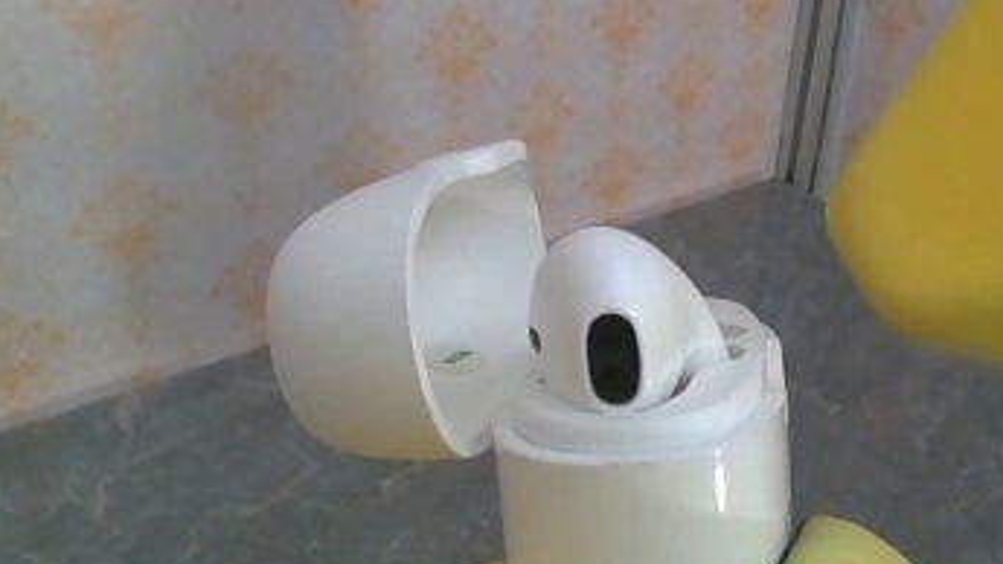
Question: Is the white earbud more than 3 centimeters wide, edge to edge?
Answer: nope

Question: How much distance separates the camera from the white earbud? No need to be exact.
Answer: I'd estimate 8 centimeters.

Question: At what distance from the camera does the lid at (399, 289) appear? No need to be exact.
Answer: The camera is 7 centimeters from the lid at (399, 289).

